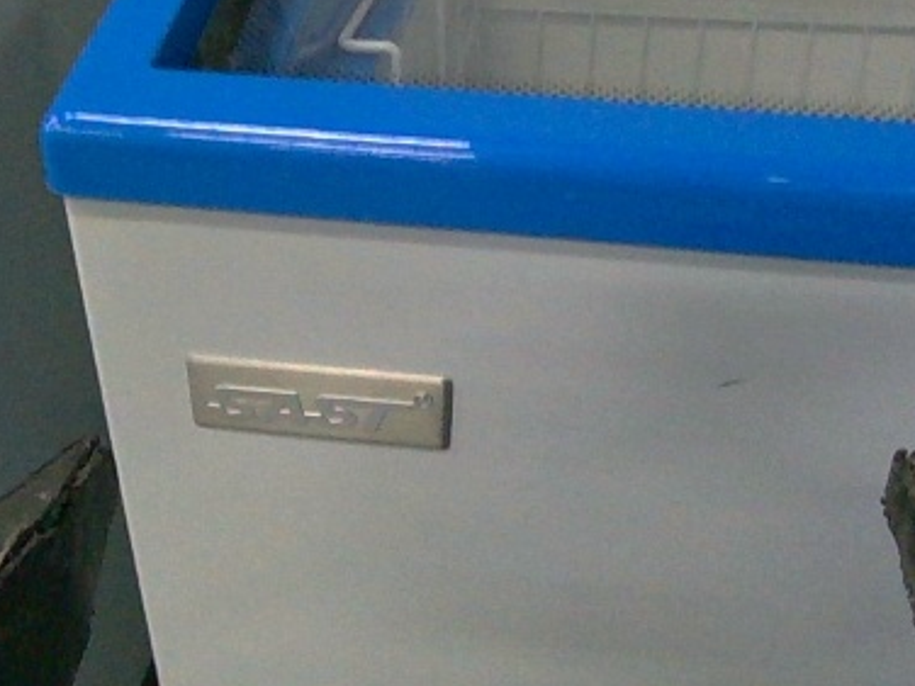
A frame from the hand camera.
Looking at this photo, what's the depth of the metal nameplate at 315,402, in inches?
Around 10.6in.

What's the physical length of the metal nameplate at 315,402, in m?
Around 0.074m.

